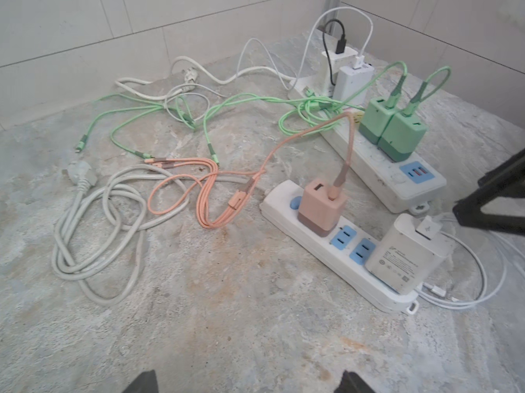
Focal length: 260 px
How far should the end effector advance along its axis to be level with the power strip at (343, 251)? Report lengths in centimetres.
18.0

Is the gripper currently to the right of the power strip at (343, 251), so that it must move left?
no

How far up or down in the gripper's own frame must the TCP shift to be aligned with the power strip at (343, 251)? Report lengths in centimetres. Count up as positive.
-5.9

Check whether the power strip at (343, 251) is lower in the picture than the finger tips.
no

